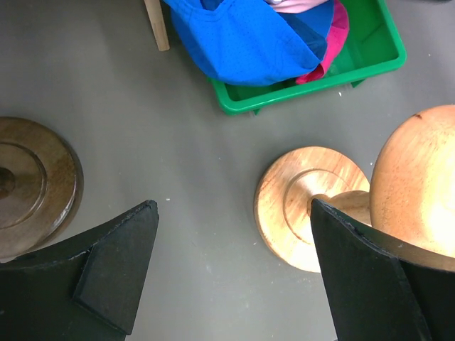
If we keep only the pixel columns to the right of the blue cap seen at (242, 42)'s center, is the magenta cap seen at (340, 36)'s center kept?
yes

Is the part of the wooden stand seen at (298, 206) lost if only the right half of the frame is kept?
no

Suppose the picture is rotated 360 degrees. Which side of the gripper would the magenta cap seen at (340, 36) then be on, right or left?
right

